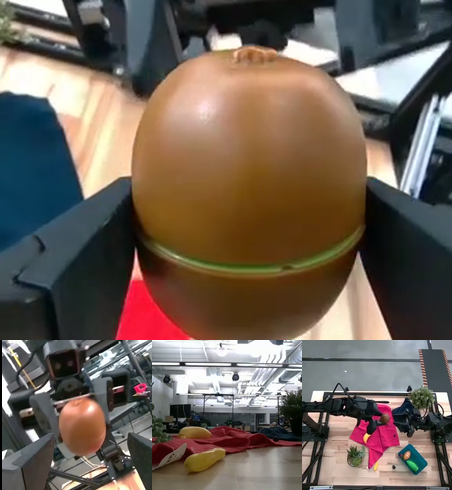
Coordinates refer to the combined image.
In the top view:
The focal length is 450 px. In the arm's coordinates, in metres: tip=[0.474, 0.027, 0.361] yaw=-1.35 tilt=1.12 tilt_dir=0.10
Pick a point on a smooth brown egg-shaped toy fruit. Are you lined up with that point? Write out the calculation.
Smooth brown egg-shaped toy fruit: at (249, 200)
Spot straight below the gripper: (254, 201)
Error right in the picture ~ -0.010 m
Error up in the picture ~ -0.017 m
Picture right, in the arm's axes = (cos(yaw), sin(yaw)) = (cos(-1.35), sin(-1.35)) = (0.219, -0.976)
Picture up, in the arm's axes = (-sin(yaw), cos(yaw)) = (0.976, 0.219)
Move = error right * picture right + error up * picture up = -0.010 * (0.219, -0.976) + (-0.017) * (0.976, 0.219) = (-0.019, 0.006) m
New position = tip + move = (0.474, 0.027) + (-0.019, 0.006) = (0.455, 0.033) m
Distance to move = sqrt((-0.019)**2 + 0.006**2) = 0.01992 m
Lined up (within 0.02 m)? 0.01992 < 0.02, so yes
